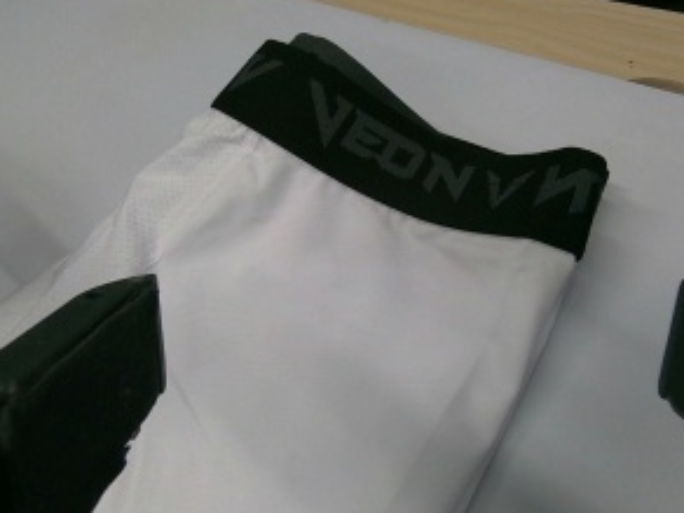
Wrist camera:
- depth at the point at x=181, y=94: 28.7 centimeters.
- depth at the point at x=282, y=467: 15.3 centimeters.
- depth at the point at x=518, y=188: 16.5 centimeters.
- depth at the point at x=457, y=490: 13.8 centimeters.
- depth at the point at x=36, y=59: 35.8 centimeters.
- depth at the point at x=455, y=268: 16.8 centimeters.
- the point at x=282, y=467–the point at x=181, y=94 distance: 21.6 centimeters.
